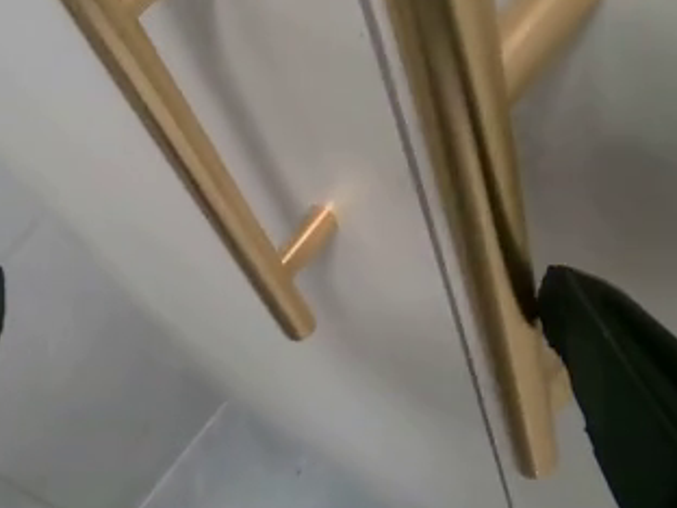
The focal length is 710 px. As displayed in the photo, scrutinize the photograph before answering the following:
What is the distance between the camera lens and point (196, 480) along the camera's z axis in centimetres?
82.7

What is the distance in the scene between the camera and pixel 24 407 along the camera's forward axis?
0.63 m

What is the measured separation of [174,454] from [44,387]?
0.23 m

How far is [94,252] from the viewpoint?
58.3 centimetres

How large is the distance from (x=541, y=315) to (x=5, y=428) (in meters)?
0.63

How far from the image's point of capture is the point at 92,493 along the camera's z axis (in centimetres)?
75.9

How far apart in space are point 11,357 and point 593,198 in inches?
22.84

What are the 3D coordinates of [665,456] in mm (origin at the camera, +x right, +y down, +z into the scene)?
(41, 26, 95)

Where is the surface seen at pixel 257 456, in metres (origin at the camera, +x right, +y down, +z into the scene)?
(-0.096, 0.239, 0.818)

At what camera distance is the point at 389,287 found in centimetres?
24.1

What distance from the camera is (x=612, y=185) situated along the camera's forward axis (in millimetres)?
143

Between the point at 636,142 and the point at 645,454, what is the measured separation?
5.7 cm

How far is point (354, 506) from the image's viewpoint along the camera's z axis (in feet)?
2.50

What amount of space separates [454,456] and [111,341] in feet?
1.36

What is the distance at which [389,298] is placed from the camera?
9.75 inches

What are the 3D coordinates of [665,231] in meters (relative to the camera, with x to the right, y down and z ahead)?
(0.060, -0.004, 0.144)

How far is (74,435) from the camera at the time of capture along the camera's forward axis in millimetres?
696
